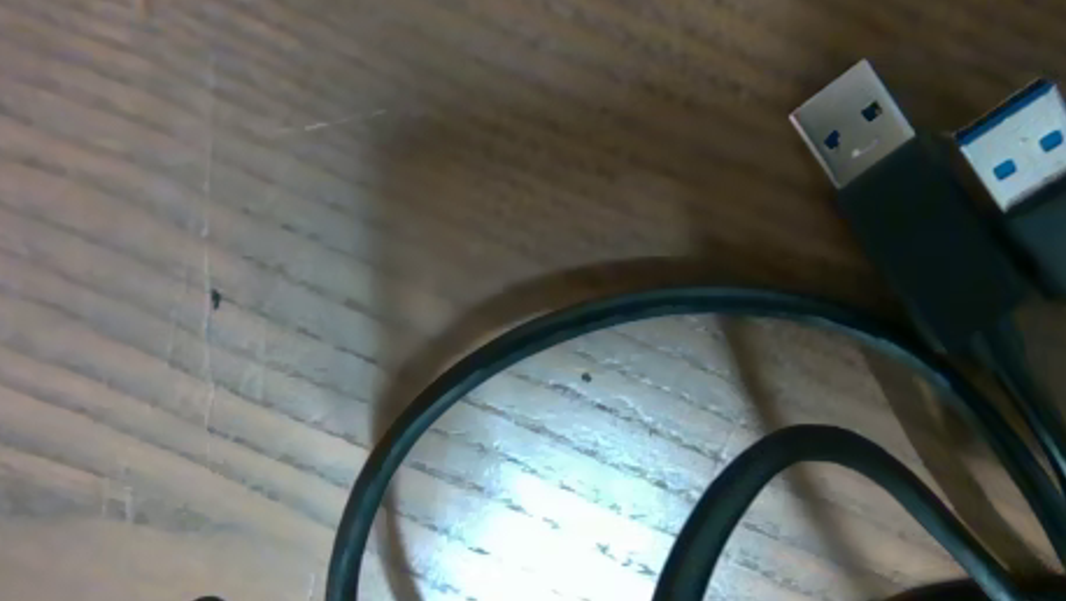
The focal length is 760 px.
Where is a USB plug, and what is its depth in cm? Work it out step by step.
Pixel: (936, 257)
Edge pixels: (835, 82), (984, 332)
Span in pixels = sqrt((984 - 835)^2 + (332 - 82)^2) = 291 px
Real span: about 4.0 cm
Depth = focal length * real span / span in pixels = 760 * 4.0 / 291 = 10.4 cm
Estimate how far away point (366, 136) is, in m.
0.11
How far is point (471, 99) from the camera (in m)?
0.11
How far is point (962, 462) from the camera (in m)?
0.12
